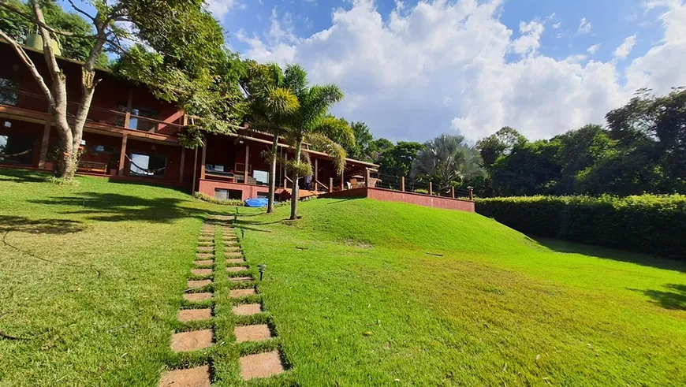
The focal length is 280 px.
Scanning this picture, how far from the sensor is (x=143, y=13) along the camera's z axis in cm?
772

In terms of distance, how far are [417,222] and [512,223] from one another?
38.9ft

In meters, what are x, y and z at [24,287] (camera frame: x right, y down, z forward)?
(-3.75, 1.11, 3.29)

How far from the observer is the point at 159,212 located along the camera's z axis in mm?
9797

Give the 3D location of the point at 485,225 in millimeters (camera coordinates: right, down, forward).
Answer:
(7253, 1607, 14250)

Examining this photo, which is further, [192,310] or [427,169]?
[427,169]

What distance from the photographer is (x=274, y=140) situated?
39.9 ft

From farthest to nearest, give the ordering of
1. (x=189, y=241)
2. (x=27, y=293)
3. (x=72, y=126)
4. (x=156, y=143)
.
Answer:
(x=156, y=143)
(x=72, y=126)
(x=189, y=241)
(x=27, y=293)

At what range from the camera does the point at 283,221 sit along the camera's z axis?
11023mm

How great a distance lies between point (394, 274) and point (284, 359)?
341 centimetres

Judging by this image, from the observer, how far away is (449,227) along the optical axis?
38.5ft

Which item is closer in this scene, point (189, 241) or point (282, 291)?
point (282, 291)

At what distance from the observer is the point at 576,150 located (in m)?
27.5

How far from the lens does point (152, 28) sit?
809cm

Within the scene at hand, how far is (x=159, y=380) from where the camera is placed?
2.12 metres

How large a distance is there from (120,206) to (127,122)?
882 centimetres

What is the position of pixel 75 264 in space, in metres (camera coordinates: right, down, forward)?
(-4.01, 1.06, 4.19)

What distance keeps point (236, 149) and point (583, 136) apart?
31994 millimetres

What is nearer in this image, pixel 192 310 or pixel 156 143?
pixel 192 310

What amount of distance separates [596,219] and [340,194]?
46.4 feet

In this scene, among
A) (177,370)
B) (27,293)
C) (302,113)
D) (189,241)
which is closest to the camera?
(177,370)

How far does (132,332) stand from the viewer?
2639mm

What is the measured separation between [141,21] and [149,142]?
1094 cm
